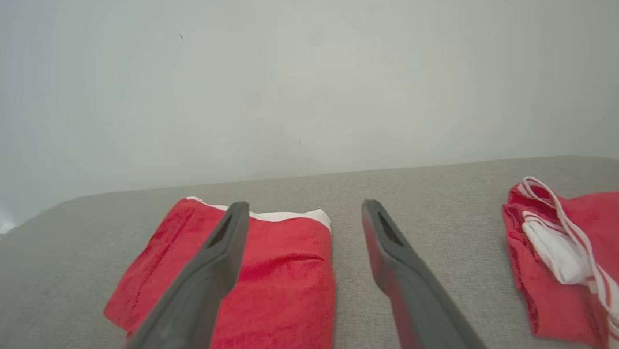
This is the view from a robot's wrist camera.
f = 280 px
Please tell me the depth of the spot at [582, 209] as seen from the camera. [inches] 9.2 in
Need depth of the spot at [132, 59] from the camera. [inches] 24.4 in
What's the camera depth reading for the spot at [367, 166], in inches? 24.7 in
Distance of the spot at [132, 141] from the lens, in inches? 28.1 in
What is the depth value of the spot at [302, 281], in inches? 8.6 in
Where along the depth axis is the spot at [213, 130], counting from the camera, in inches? 26.0 in
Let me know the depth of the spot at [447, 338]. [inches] 2.2 in
